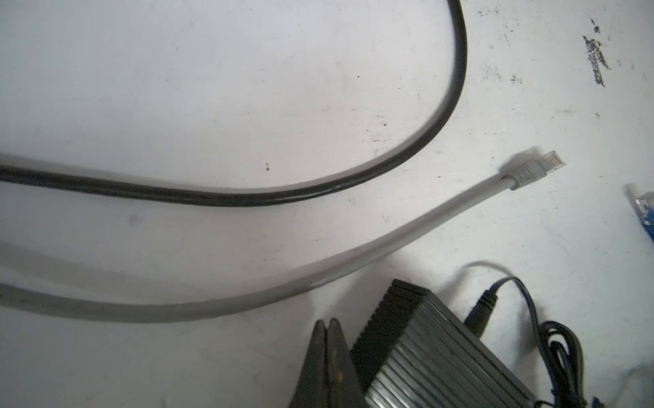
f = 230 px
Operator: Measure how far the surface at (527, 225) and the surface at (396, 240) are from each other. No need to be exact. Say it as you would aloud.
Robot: four inches
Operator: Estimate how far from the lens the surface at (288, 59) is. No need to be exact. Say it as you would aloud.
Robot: five inches
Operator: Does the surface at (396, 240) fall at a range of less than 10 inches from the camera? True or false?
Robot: true
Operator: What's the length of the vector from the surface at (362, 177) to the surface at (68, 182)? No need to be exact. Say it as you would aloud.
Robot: five inches
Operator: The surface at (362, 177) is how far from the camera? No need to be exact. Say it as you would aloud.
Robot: five inches
